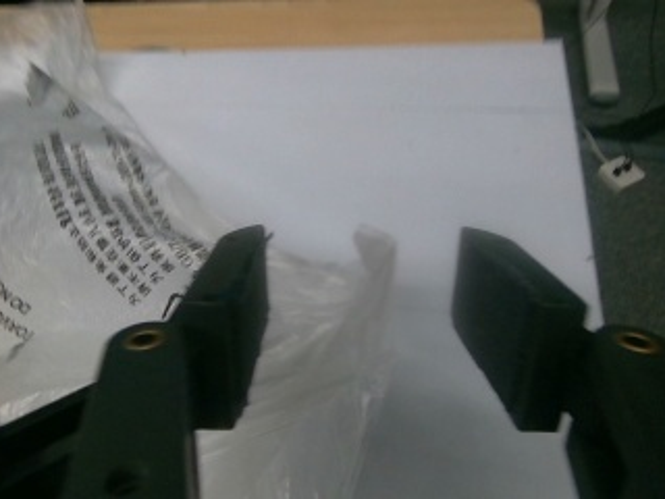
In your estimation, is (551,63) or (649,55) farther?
(649,55)

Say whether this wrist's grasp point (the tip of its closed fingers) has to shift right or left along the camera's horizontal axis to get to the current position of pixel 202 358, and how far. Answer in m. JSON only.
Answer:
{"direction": "left", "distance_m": 0.028}

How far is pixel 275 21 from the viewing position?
0.309 meters

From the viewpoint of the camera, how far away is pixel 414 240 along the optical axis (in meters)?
0.174

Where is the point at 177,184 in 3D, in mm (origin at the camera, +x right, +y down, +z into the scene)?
(-70, -30, 203)

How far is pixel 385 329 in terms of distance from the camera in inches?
6.07

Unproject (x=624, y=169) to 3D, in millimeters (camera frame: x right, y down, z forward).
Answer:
(719, -197, 1117)

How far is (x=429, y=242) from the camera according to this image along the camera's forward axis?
0.568ft

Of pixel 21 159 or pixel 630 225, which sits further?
pixel 630 225

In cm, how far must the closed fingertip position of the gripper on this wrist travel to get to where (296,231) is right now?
7.2

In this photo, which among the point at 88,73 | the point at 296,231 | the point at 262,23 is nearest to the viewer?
the point at 296,231

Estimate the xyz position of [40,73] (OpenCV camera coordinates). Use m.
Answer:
(-0.175, -0.105, 0.266)

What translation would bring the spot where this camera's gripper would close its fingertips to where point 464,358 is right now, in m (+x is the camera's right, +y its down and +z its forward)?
(0.036, 0.029, 0.036)

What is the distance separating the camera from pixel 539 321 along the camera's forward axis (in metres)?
0.074

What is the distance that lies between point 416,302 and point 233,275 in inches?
3.72

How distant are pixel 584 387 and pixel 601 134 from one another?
134.2 cm

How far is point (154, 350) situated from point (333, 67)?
0.215 meters

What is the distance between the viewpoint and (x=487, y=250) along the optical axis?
0.298 feet

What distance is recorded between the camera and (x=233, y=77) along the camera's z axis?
24.9 cm

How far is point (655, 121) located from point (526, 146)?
1.195 m

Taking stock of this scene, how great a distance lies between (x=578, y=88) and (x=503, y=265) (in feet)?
4.629

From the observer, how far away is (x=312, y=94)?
23.2 centimetres

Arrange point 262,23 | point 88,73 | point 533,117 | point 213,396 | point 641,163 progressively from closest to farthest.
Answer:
point 213,396 < point 533,117 < point 88,73 < point 262,23 < point 641,163

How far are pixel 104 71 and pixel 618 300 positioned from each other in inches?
40.01

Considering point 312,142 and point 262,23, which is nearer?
point 312,142

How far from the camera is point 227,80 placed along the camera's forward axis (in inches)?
9.80

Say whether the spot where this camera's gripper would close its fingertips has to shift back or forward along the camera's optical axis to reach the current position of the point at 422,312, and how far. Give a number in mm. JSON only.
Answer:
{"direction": "forward", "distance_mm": 45}
